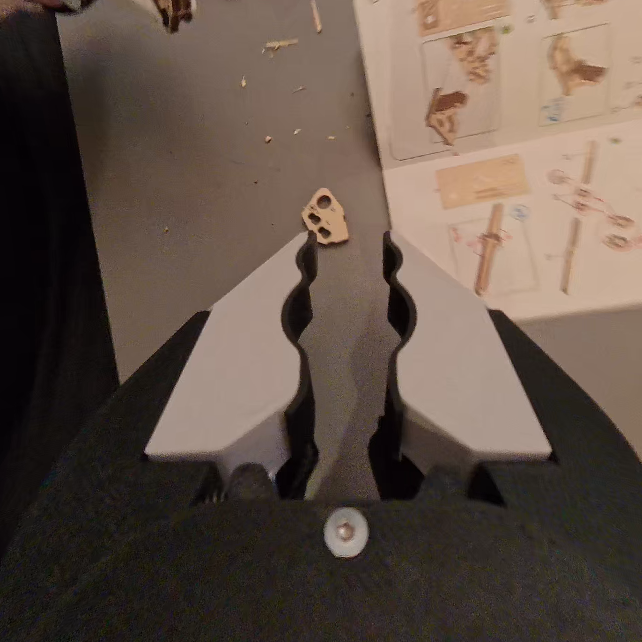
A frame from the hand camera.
Estimate the distance between the camera and the spot at (405,22). Answer in inches. 6.0 in
How far into the scene is the spot at (6,305), counting from the camera, in inches? 8.5 in
I'm trying to tell which is farther from the camera, the spot at (452,186) or the spot at (87,38). the spot at (87,38)
Which one is closer to the lens, the spot at (351,372) or the spot at (102,344), in this image? the spot at (351,372)
What is the depth value of the spot at (54,347), in inches? 8.9 in
How distant is the spot at (54,347) from the spot at (405,22), in inches? 9.8 in
Find the distance between the spot at (351,372) and the spot at (102,344). Answer in inches. 5.5 in
